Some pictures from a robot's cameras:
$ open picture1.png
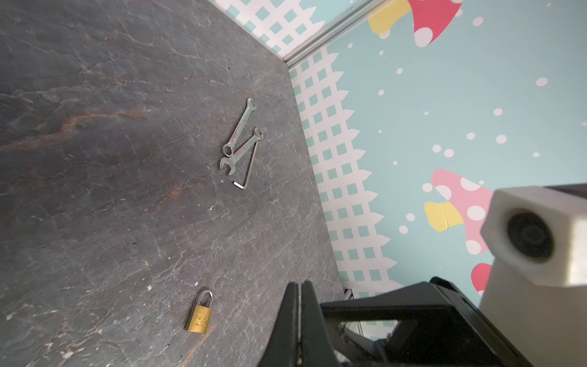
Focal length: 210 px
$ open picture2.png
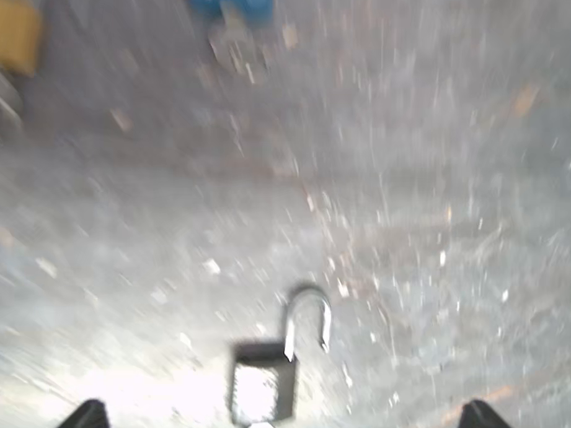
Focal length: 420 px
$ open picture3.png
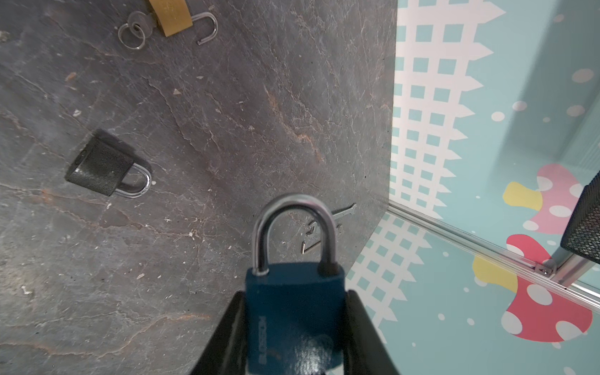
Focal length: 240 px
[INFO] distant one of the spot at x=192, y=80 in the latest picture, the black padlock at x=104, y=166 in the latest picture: The spot at x=192, y=80 in the latest picture
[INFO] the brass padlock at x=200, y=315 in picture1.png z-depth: 9.6 inches
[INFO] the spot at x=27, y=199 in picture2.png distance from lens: 6.9 inches
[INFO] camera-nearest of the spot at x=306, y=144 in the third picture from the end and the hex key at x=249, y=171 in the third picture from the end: The hex key at x=249, y=171 in the third picture from the end
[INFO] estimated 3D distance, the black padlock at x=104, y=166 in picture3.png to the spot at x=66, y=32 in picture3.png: 3.1 inches
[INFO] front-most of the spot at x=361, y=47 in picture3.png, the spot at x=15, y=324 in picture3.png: The spot at x=15, y=324 in picture3.png
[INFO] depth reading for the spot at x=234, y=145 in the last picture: 10.1 inches
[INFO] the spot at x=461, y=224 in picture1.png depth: 19.3 inches
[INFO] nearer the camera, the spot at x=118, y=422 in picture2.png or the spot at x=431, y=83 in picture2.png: The spot at x=118, y=422 in picture2.png
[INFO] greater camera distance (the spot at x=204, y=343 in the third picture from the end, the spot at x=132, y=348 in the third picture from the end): The spot at x=204, y=343 in the third picture from the end
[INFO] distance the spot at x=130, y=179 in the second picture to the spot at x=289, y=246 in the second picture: 3.3 inches
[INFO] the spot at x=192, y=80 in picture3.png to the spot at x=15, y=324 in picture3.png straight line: 8.3 inches
